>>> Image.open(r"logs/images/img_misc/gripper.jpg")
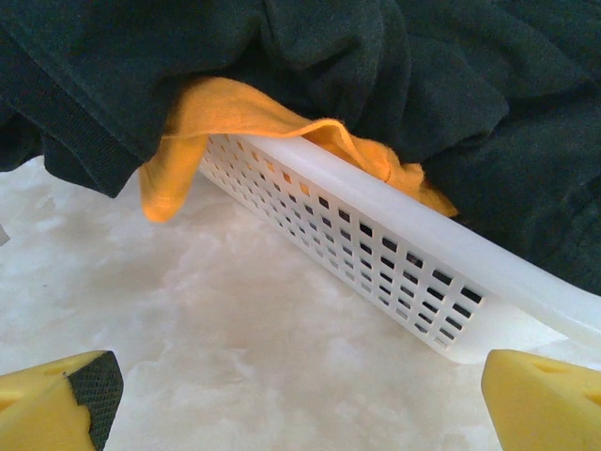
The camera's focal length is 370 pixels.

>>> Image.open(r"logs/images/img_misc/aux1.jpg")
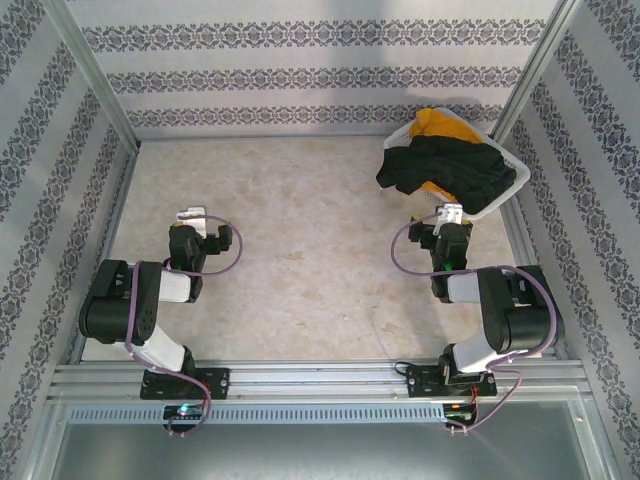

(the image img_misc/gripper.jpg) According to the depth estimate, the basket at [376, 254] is 14.6 centimetres from the camera.
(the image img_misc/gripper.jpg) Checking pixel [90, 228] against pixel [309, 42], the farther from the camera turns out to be pixel [90, 228].
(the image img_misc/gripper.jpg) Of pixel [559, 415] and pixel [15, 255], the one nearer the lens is pixel [559, 415].
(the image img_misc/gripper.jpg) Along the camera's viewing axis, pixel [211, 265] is 21.9 centimetres out.
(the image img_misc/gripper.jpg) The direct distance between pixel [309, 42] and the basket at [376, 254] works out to 8.0 centimetres.
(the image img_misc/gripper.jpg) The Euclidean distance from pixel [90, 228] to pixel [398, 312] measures 19.5 centimetres.
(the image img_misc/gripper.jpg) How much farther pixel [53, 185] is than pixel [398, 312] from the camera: 8.2 centimetres.
